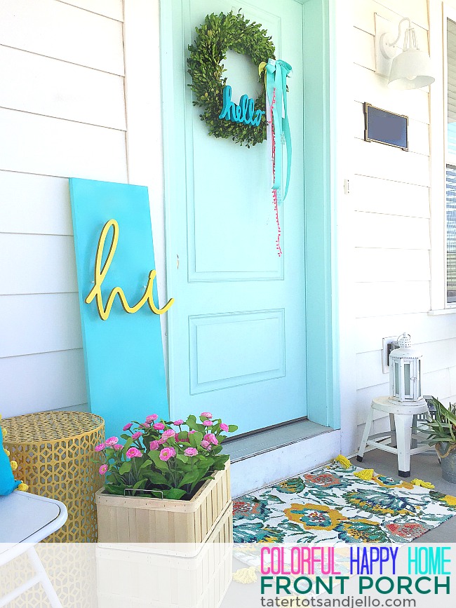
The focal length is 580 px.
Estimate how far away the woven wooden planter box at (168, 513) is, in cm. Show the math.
Edge pixels: (97, 530), (231, 498)
Real size ≈ 37.2 cm
Apparent size = sqrt((231 - 97)^2 + (530 - 498)^2) = 138 px
Depth = focal length * real size / apparent size = 580 * 37.2 / 138 = 156.3 cm
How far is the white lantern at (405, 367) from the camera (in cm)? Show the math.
Edge pixels: (404, 333), (406, 402)
Real size ≈ 33.2 cm
Apparent size = sqrt((406 - 404)^2 + (402 - 333)^2) = 69 px
Depth = focal length * real size / apparent size = 580 * 33.2 / 69 = 279.1 cm
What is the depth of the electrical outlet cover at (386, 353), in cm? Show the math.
Edge pixels: (389, 337), (388, 372)
Real size ≈ 19.8 cm
Apparent size = sqrt((389 - 388)^2 + (372 - 337)^2) = 35 px
Depth = focal length * real size / apparent size = 580 * 19.8 / 35 = 328.1 cm
